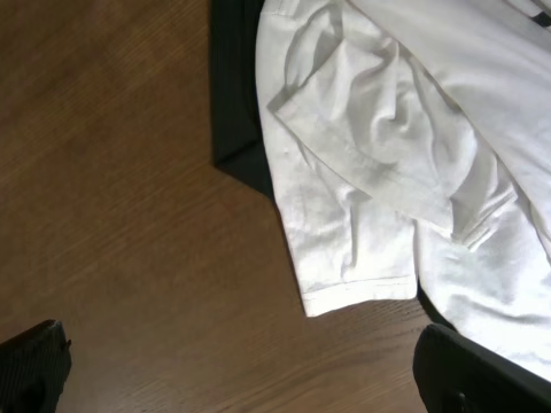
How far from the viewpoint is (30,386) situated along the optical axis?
0.074m

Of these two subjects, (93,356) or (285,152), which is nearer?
(285,152)

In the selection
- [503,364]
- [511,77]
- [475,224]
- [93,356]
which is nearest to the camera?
[503,364]

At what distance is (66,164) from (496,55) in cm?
30.4

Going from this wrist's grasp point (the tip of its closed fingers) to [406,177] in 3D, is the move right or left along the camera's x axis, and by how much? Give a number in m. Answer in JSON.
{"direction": "right", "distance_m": 0.094}

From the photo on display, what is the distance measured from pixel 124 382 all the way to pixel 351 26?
322mm

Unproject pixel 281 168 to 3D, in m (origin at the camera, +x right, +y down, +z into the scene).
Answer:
(0.004, -0.028, 0.270)

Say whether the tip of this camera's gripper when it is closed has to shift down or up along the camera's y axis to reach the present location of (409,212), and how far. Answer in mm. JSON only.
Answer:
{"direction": "up", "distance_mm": 30}

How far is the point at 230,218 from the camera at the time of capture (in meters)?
0.283

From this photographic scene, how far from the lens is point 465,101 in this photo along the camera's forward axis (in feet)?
0.803

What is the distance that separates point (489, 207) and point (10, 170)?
0.352 metres

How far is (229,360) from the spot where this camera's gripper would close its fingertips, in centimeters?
22.4

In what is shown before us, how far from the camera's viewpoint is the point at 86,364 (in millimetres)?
298

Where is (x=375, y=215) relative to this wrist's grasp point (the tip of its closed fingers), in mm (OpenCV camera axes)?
(77, -29, 166)

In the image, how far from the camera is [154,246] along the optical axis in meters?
0.286

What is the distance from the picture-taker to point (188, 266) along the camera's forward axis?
0.288m

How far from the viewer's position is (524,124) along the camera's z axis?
9.34 inches

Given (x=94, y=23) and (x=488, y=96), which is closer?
(x=488, y=96)

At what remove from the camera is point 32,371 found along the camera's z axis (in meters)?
0.075

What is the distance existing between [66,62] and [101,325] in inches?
8.26

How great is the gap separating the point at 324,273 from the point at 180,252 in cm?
11.1

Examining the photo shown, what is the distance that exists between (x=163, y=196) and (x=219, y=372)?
149mm

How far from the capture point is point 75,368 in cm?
29.9

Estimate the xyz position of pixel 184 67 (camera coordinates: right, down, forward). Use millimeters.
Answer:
(-68, -103, 269)

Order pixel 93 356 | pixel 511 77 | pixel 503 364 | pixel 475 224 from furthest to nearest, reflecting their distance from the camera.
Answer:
pixel 93 356
pixel 475 224
pixel 511 77
pixel 503 364

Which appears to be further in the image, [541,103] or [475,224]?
[475,224]

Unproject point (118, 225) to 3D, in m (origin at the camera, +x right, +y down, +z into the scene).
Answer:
(-0.124, 0.015, 0.283)
